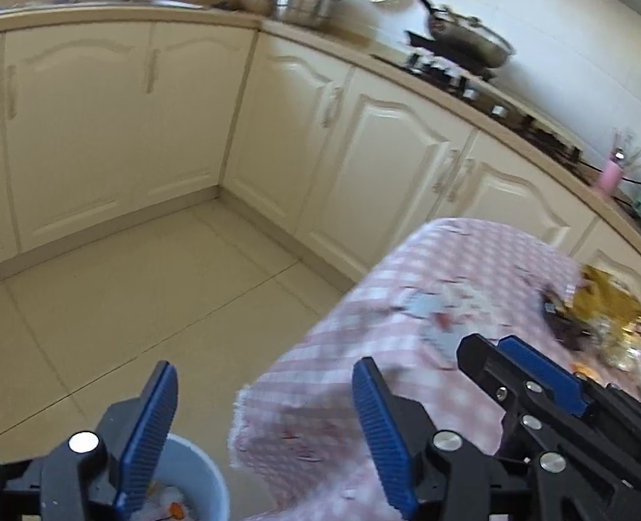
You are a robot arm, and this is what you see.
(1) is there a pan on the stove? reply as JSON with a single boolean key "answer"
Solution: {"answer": true}
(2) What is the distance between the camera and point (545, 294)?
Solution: ~34.5 centimetres
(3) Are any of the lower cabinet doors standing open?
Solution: No, the cabinet doors in view are all closed.
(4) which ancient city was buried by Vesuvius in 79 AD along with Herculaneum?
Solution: Pompeii
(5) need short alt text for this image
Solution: Gripper jaws near a checked tablecloth in a kitchen
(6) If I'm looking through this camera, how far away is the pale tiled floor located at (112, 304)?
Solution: ~98.8 centimetres
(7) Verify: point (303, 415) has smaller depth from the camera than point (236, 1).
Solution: yes
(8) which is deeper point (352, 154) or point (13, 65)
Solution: point (352, 154)
